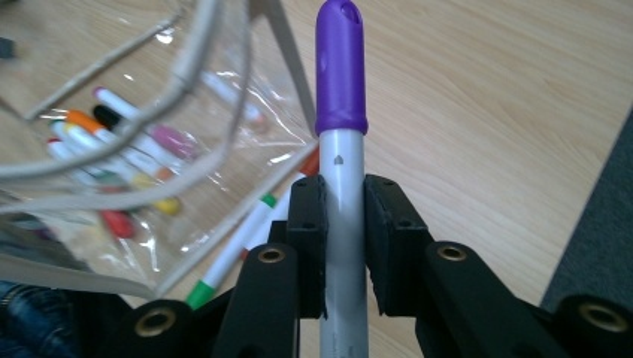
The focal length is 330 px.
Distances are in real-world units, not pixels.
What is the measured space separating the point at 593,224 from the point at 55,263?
1.206 metres

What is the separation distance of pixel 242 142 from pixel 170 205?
0.288 feet

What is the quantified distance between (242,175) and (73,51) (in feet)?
0.860

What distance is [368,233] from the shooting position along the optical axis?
0.330ft

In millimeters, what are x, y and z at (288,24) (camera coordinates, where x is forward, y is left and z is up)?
(183, 15, 87)

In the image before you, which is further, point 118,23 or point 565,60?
point 118,23

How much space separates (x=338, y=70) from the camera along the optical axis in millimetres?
120

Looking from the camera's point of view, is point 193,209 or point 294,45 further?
point 193,209

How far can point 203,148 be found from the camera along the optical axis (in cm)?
31.6

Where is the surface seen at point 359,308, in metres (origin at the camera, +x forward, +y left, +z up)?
(0.095, -0.013, -0.038)

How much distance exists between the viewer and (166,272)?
10.78 inches

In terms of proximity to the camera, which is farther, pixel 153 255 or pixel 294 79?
pixel 153 255

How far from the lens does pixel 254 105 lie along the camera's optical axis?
0.333 m

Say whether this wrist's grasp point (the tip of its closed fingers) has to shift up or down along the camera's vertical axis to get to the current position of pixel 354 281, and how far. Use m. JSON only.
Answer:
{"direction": "down", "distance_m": 0.024}

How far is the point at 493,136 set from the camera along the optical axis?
1.025 ft

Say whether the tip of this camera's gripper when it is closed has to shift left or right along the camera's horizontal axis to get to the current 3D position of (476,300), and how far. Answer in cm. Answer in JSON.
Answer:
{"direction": "right", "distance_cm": 2.0}

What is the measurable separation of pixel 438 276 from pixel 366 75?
0.310 metres

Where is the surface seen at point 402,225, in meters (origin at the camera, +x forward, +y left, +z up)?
(0.080, -0.021, -0.012)

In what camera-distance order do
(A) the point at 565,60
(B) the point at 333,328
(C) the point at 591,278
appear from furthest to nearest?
1. (C) the point at 591,278
2. (A) the point at 565,60
3. (B) the point at 333,328

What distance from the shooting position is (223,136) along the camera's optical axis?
1.052 ft

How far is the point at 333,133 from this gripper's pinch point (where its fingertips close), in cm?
2.3

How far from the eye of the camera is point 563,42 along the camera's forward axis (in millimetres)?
353

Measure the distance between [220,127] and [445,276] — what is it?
296 mm

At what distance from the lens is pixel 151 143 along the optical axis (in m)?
0.304

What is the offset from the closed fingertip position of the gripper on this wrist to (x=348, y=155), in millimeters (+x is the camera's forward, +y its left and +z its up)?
(0, -2, 15)

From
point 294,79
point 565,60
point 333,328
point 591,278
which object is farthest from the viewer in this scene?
point 591,278

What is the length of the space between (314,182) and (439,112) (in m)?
0.257
